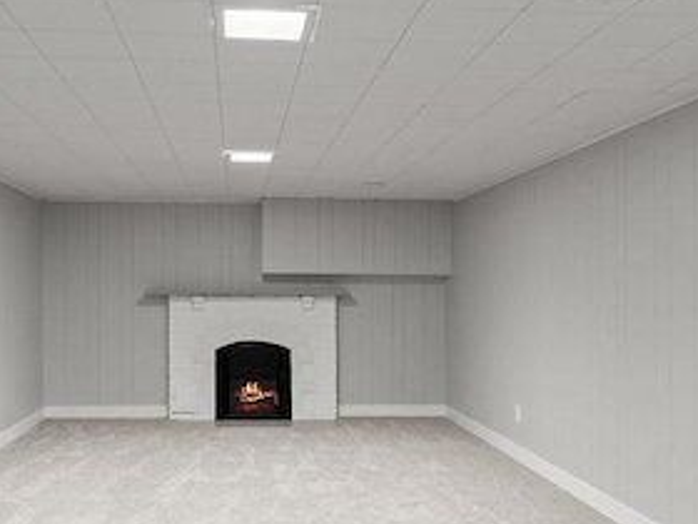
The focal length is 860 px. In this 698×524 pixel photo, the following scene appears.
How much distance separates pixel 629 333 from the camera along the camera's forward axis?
15.9ft

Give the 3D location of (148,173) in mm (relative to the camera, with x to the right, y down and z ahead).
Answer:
(-1547, -683, 6526)

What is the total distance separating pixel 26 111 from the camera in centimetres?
423

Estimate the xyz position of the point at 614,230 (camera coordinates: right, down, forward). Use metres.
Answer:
(1.53, -0.18, 5.04)

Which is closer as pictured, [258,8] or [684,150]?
[258,8]

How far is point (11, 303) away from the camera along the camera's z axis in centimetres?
719

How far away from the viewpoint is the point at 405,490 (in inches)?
222

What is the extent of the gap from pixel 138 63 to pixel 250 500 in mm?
3000

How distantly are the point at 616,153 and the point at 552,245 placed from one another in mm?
1114

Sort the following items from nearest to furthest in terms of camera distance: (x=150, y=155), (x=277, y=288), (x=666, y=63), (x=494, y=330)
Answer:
1. (x=666, y=63)
2. (x=150, y=155)
3. (x=494, y=330)
4. (x=277, y=288)

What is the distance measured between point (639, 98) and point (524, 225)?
8.02 ft

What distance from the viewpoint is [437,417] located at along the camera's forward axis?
866cm

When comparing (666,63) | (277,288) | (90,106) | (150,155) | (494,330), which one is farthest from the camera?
(277,288)

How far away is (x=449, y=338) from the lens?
869cm

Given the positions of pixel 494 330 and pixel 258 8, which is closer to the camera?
pixel 258 8

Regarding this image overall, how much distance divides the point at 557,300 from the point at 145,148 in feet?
9.57

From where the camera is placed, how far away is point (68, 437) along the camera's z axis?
7.33 meters

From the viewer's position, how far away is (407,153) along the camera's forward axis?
5604 mm

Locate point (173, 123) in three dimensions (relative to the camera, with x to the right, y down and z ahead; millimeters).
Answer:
(-957, -753, 4609)

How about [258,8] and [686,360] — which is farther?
[686,360]

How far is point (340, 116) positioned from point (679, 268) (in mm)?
1856

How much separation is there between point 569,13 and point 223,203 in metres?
6.09

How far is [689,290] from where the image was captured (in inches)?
167
